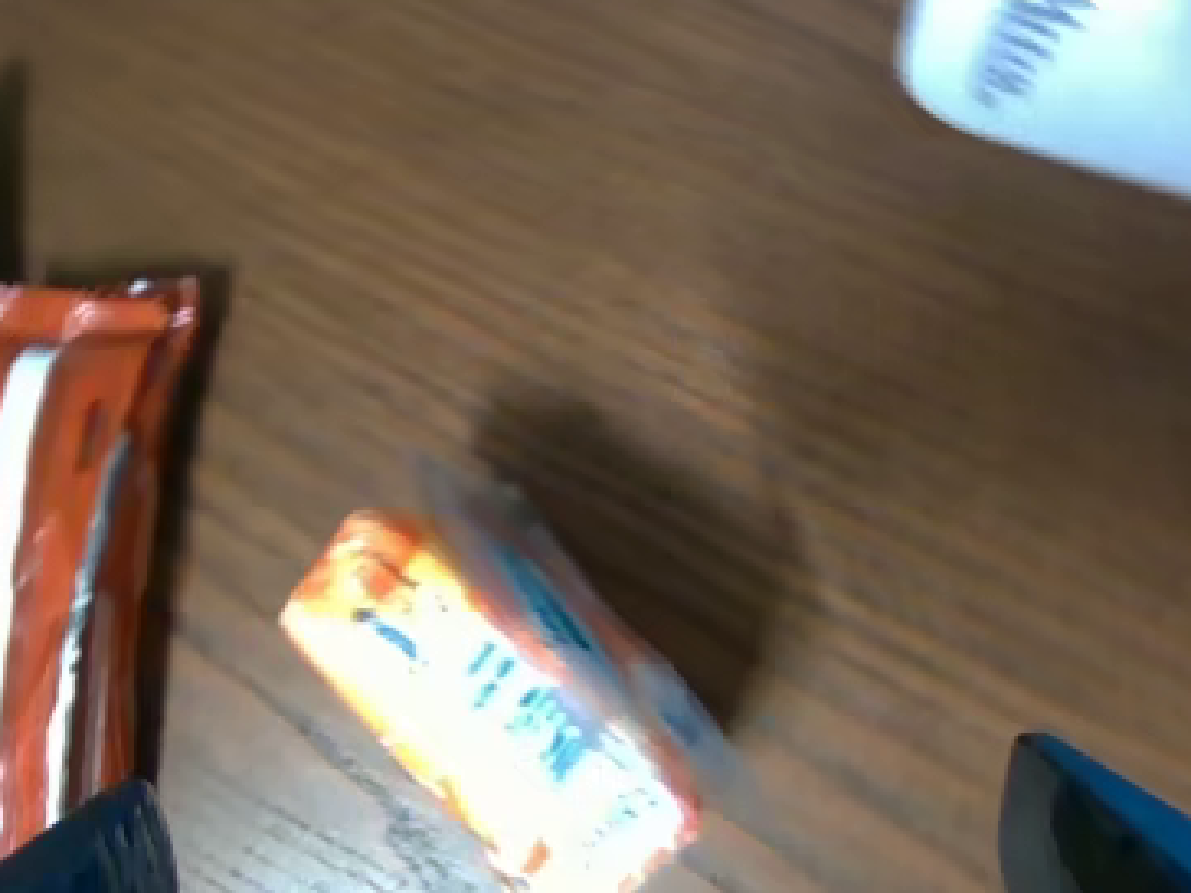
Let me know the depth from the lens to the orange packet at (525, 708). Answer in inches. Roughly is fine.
6 in
